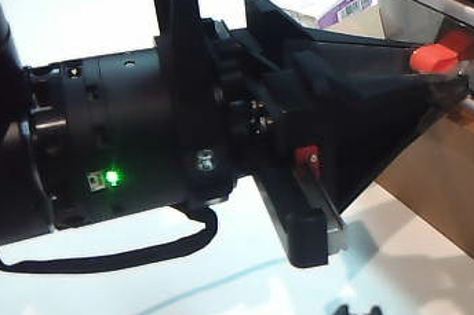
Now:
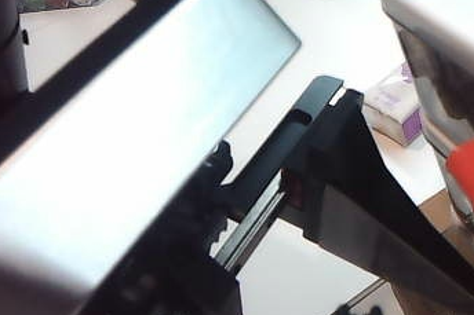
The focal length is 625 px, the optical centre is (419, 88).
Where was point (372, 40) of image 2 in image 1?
out of view
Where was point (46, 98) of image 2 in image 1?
moved
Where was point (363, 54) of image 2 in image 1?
out of view
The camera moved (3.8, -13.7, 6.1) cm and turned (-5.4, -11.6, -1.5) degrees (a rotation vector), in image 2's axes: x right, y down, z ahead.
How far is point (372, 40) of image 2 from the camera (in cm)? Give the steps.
Match in image 1: out of view, so can't triangulate
Depth by eye ≈ 62.0 cm
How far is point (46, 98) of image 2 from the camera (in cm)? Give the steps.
Match in image 1: it moved, so can't triangulate
Depth by eye ≈ 10.4 cm
